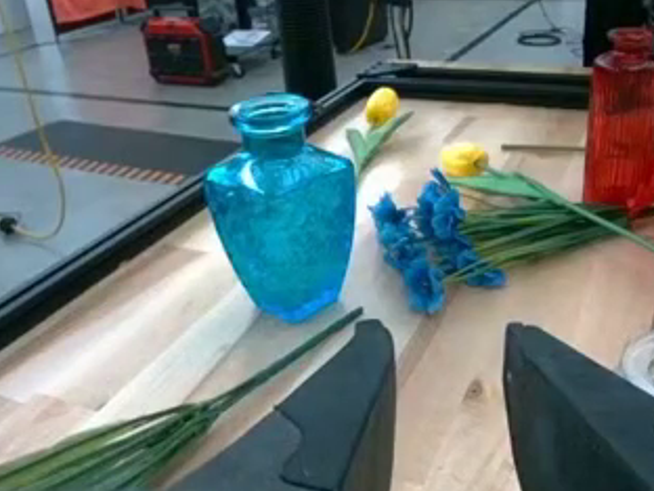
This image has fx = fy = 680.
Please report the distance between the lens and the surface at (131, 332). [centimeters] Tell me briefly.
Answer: I'd estimate 42.7cm.
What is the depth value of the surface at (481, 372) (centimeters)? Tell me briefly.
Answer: Roughly 35.6cm from the viewpoint.
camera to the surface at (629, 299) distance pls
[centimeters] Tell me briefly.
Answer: The depth is 39.8cm.
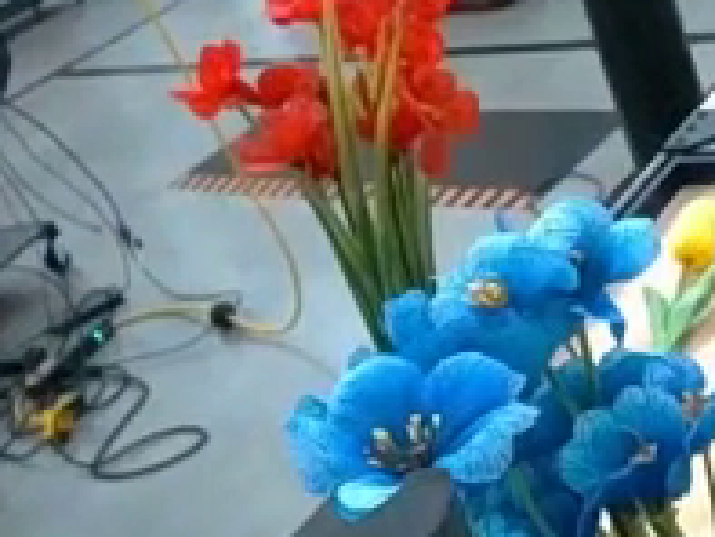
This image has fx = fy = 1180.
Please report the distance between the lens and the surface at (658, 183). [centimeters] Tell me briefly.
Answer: I'd estimate 82.4cm.
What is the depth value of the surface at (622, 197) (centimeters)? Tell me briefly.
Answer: Roughly 82.6cm from the viewpoint.
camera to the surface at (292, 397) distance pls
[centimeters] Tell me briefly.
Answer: The depth is 252.0cm.
